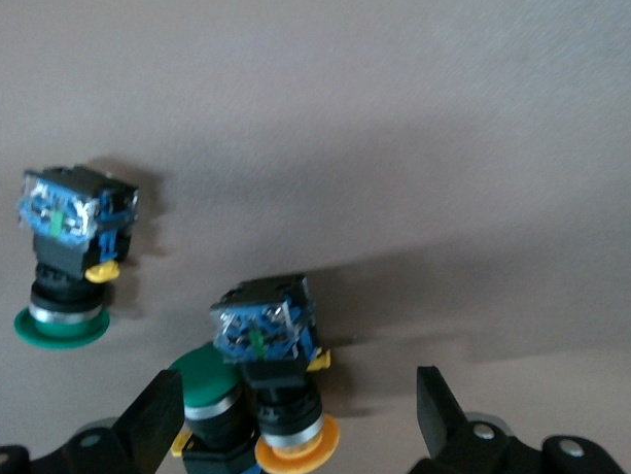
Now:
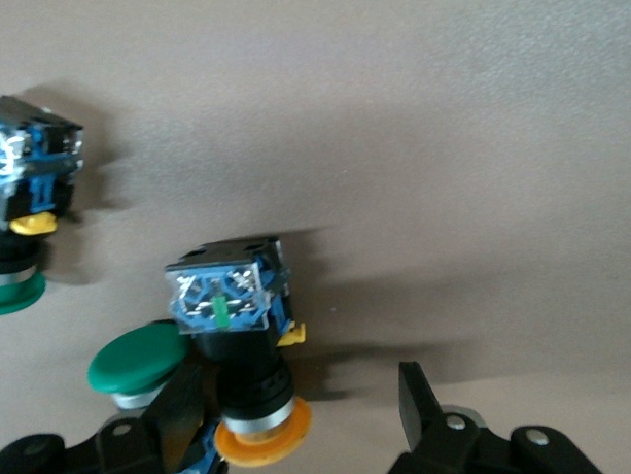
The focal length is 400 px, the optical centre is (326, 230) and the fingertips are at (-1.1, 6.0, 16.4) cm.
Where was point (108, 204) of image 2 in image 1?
[159, 250]
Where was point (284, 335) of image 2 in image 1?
[312, 361]
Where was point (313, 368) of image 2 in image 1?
[339, 387]
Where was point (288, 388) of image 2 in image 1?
[317, 407]
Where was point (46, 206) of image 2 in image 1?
[111, 255]
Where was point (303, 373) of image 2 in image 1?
[330, 390]
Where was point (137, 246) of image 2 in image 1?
[184, 284]
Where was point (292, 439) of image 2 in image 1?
[323, 451]
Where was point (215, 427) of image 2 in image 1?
[256, 441]
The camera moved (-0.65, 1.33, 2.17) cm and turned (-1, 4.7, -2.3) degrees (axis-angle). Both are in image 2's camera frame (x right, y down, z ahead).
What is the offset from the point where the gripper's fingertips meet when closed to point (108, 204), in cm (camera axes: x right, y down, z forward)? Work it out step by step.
Match in image 1: (159, 250)
Lens distortion: small
With the camera's turn undone = (159, 250) rotated by (1, -4.7, 2.3) degrees = (119, 236)
Disparity in y = 236 - 204 = 32 px
Pixels from centre = 236 - 230 = 6 px
Depth = (focal length * move down - pixels from centre * move ahead) / disparity = (400 * 1.33 - 6 * 2.17) / 32 = (532 - 13.02) / 32 = 518.98 / 32 = 16.2 cm
Right of the camera = (x - centre x) * depth / focal length = (108 - 326) * 16.2 / 400 = -8.8 cm
Down from the camera = (y - centre y) * depth / focal length = (204 - 230) * 16.2 / 400 = -1.1 cm
From the fingertips = (right, down, depth) - fingertips = (-8.8, -1.1, 16.2) - (-1.1, 6.0, 16.4) = (-7.7, -7.1, -0.2) cm
Between the fingers? no
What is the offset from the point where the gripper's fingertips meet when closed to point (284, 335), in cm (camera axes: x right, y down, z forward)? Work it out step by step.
Match in image 1: (312, 361)
Lens distortion: small
With the camera's turn undone = (312, 361) rotated by (1, -4.7, 2.3) degrees = (274, 353)
Disparity in y = 353 - 335 = 18 px
Pixels from centre = 353 - 230 = 123 px
Depth = (focal length * move down - pixels from centre * move ahead) / disparity = (400 * 1.33 - 123 * 2.17) / 18 = (532 - 266.91) / 18 = 265.09 / 18 = 14.7 cm
Right of the camera = (x - centre x) * depth / focal length = (284 - 326) * 14.7 / 400 = -1.5 cm
Down from the camera = (y - centre y) * depth / focal length = (335 - 230) * 14.7 / 400 = 3.9 cm
From the fingertips = (right, down, depth) - fingertips = (-1.5, 3.9, 14.7) - (-1.1, 6.0, 16.4) = (-0.4, -2.1, -1.7) cm
Between the fingers? no
